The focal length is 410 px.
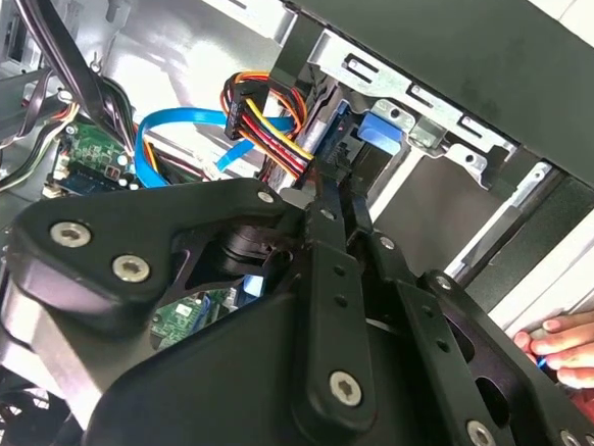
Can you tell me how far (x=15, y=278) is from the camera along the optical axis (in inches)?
2.70

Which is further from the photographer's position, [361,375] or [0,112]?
[0,112]

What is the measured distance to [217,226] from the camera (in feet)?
0.32

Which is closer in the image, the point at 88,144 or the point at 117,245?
the point at 117,245

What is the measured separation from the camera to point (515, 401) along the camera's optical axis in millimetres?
92

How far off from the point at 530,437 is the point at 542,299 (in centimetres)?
36.8

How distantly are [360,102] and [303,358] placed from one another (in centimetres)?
11.3

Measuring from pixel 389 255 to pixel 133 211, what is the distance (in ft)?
0.24

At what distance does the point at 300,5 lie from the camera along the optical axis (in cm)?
12.1

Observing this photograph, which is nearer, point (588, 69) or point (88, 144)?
point (588, 69)

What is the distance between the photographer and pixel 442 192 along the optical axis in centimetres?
24.2

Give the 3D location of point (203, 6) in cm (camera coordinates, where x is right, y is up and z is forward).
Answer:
(-6.5, 15.0, 27.6)

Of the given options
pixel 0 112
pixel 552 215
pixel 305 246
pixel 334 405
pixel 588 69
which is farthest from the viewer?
pixel 0 112

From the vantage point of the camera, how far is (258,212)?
0.356 feet

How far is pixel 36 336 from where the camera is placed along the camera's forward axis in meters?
0.07

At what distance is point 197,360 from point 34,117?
23.5 cm

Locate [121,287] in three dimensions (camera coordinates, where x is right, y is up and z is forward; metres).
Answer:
(-0.029, -0.011, 0.068)

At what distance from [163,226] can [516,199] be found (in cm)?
13.5

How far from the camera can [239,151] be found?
0.26 meters

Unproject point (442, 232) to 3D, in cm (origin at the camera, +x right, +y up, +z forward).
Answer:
(7.9, -0.5, 21.8)

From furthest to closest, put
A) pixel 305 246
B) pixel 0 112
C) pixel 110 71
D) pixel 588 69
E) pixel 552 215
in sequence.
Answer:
pixel 110 71 > pixel 0 112 > pixel 552 215 > pixel 588 69 > pixel 305 246

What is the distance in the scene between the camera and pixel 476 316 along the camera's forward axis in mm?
112

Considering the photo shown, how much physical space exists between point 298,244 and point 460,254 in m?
0.09
